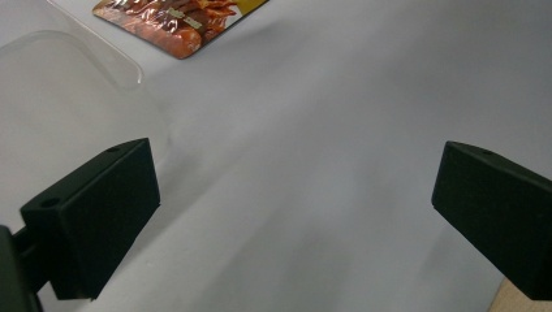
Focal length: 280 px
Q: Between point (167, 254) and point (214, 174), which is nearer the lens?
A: point (167, 254)
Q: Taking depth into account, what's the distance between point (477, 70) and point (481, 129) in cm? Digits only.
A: 5.4
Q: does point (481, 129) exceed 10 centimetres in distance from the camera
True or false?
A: True
